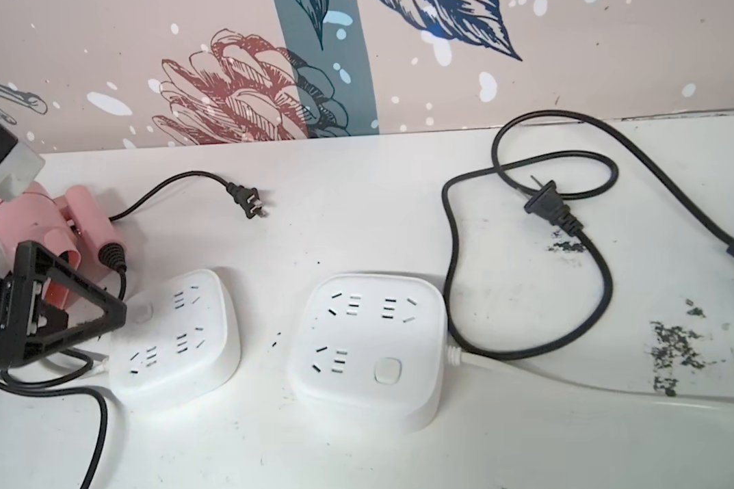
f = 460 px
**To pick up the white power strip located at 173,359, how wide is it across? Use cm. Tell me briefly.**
The estimated width of the white power strip located at 173,359 is 10.3 centimetres.

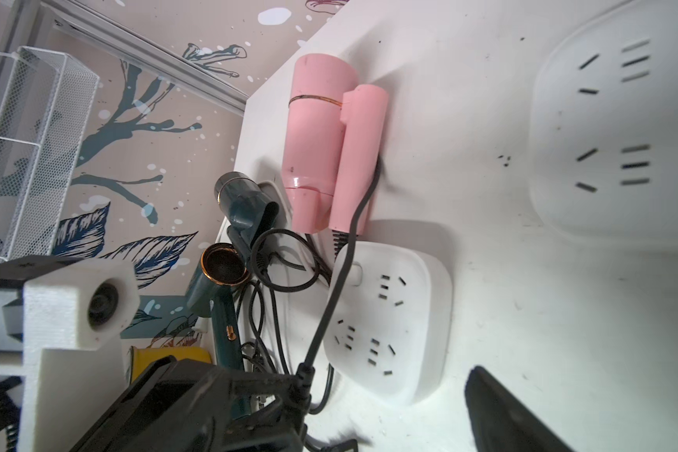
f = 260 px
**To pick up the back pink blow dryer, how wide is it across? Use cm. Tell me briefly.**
The estimated width of the back pink blow dryer is 9.2 centimetres.

